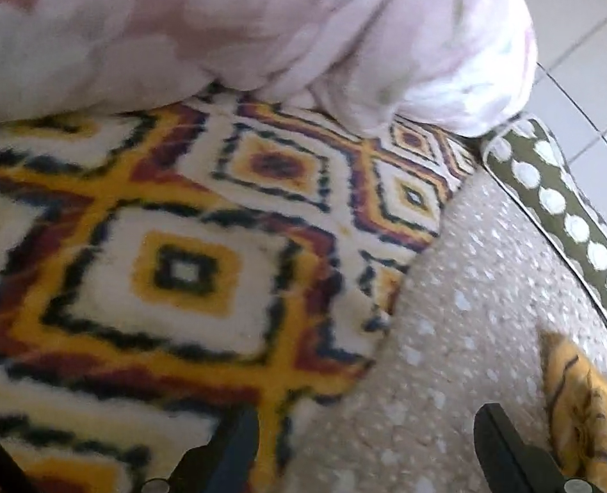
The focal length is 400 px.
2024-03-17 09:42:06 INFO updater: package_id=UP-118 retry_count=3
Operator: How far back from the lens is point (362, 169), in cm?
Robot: 31 centimetres
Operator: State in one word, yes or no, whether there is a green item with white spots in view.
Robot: Yes
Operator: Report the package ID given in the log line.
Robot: The package ID is UP-118.
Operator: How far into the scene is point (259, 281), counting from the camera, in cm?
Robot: 18 centimetres
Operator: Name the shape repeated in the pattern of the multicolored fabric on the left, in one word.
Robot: Diamond
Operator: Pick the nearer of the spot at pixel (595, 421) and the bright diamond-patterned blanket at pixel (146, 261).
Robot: the bright diamond-patterned blanket
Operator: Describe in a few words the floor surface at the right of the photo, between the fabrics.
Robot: Speckled gray stone-like floor
